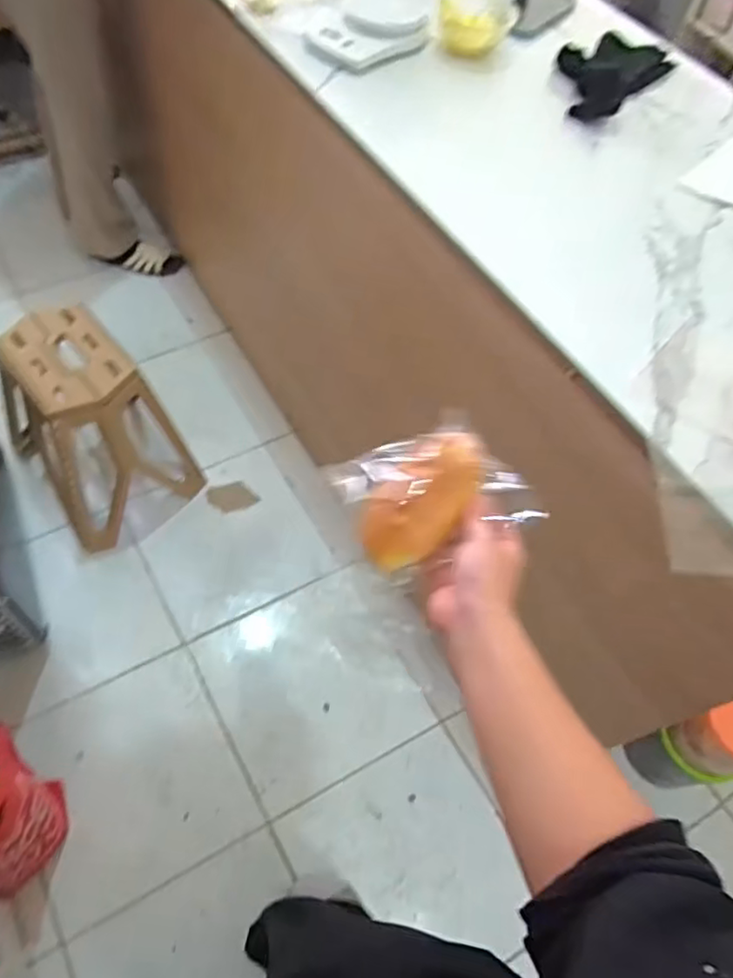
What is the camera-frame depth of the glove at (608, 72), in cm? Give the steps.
Edge pixels: (574, 92), (673, 61)
Actual span across the view ≈ 15.3 cm
Span in pixels = √((673 − 574)² + (92 − 61)²) = 104 px
Focal length ≈ 620 px
Depth = focal length × actual span / span in pixels = 620 × 15.3 / 104 = 91.2 cm
